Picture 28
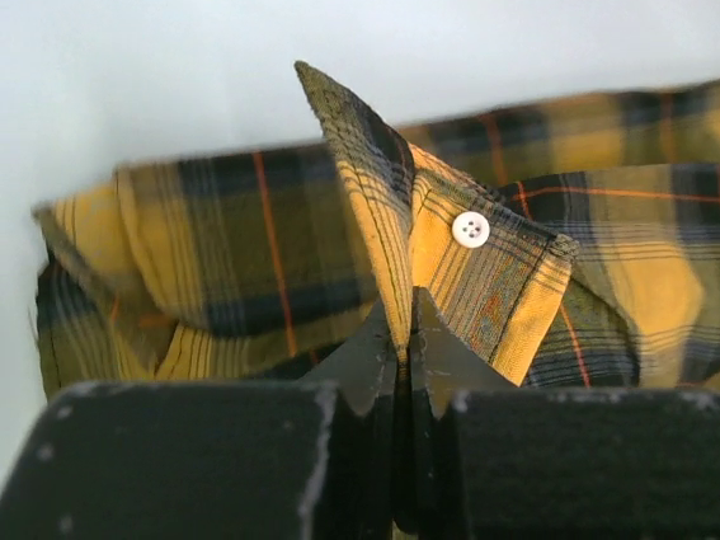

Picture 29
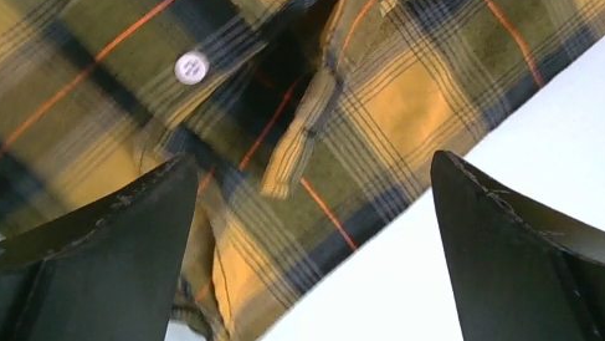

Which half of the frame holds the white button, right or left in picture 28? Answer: Right.
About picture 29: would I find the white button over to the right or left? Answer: Left.
